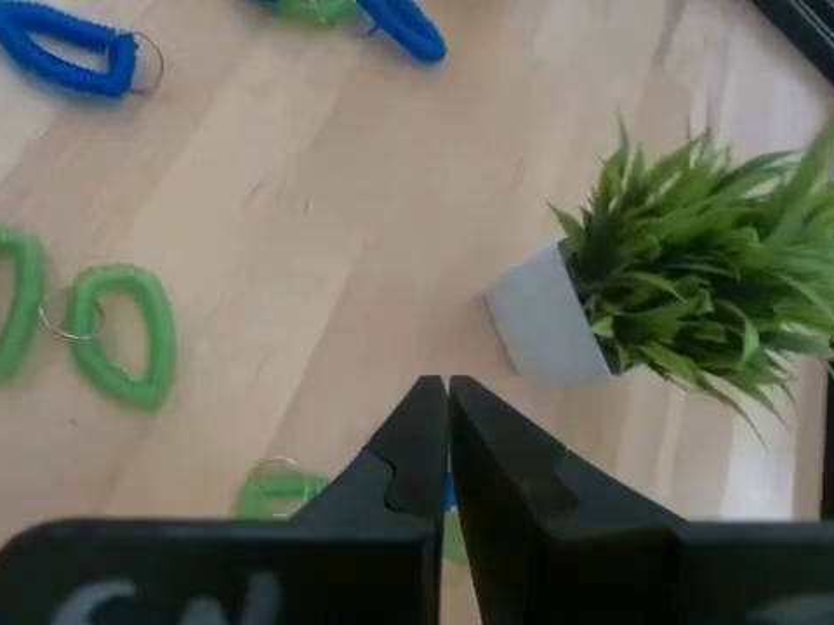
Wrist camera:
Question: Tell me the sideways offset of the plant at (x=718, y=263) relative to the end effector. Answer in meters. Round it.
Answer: 0.10 m to the right

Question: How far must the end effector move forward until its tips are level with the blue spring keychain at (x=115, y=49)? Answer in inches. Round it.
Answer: 7 in

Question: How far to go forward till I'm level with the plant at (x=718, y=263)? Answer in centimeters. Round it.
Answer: 9 cm

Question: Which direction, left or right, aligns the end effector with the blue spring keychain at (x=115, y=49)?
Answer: left

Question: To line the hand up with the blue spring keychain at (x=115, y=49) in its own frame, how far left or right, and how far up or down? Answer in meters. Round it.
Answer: 0.12 m to the left and 0.08 m up

